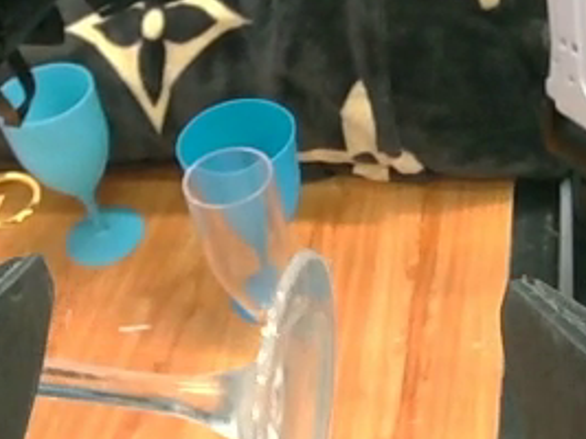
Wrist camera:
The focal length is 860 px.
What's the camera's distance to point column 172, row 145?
75.7 cm
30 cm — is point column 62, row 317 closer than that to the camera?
no
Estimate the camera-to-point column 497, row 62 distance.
69.6 cm
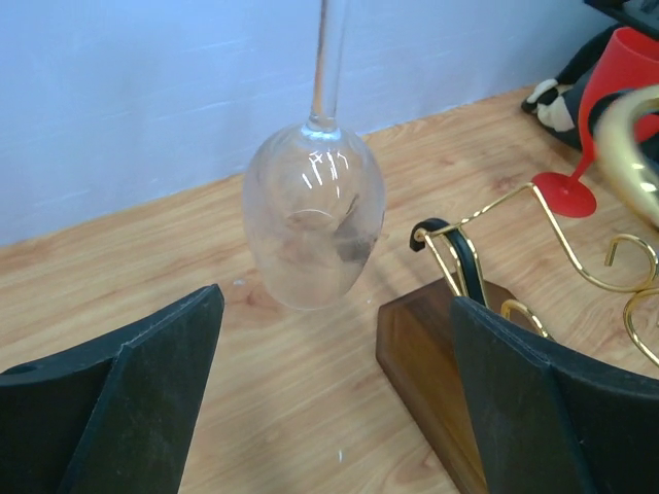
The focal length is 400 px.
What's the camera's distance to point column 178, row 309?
11.8 cm
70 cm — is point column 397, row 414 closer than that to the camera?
yes
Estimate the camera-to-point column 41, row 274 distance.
33.5 cm
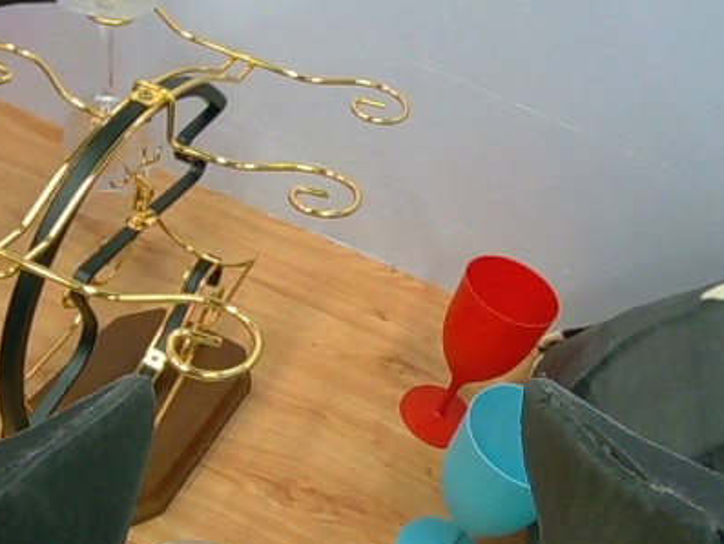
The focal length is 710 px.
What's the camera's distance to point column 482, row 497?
44.1 cm
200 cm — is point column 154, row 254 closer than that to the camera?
yes
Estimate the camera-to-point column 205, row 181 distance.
84.1 cm
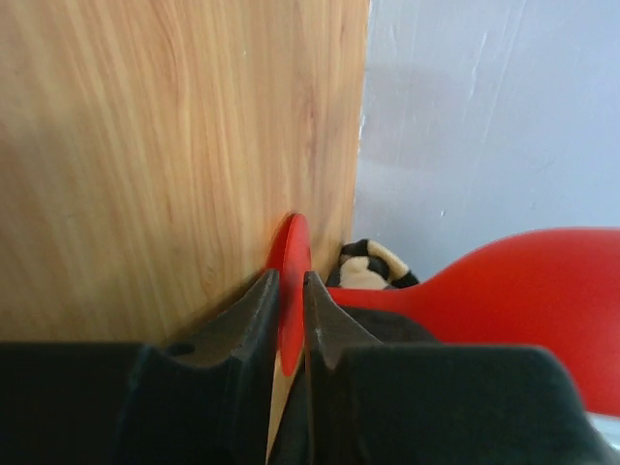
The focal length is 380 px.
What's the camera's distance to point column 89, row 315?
6.5 cm
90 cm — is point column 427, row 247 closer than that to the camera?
yes
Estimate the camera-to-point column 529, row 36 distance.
25.8 cm
